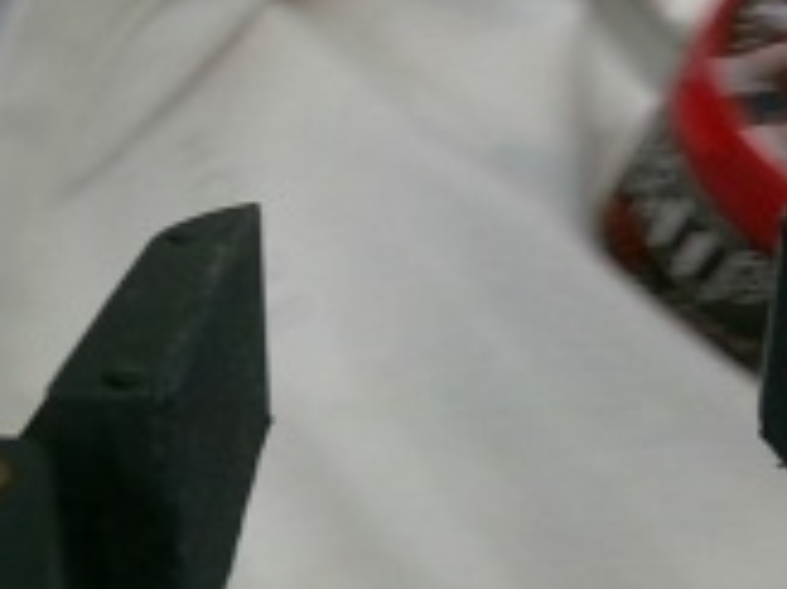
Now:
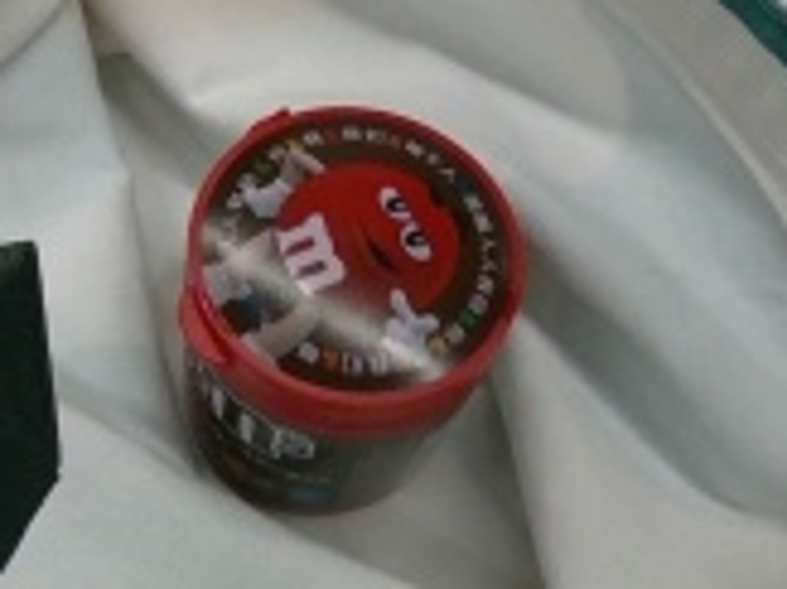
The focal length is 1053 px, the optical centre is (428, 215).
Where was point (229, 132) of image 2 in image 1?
[692, 9]
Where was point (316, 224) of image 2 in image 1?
out of view
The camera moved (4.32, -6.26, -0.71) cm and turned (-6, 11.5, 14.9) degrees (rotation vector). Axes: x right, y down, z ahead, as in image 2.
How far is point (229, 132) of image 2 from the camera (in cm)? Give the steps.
Same point in image 1: (692, 9)
Lens distortion: small
With the camera's turn undone = (692, 9) rotated by (6, -11.5, -14.9) degrees = (406, -136)
Shift in y = -136 - 132 = -268 px
Pixels from centre = -136 - 215 = -351 px
Depth = (focal length * move down - pixels from centre * move ahead) / shift = (1053 * (-6.26) - (-351) * (-0.71)) / (-268) = (-6591.78 - 249.21) / (-268) = -6840.99 / (-268) = 25.5 cm
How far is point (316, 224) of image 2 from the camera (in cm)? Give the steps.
Same point in image 1: out of view, so can't triangulate
Depth by eye: about 19.5 cm
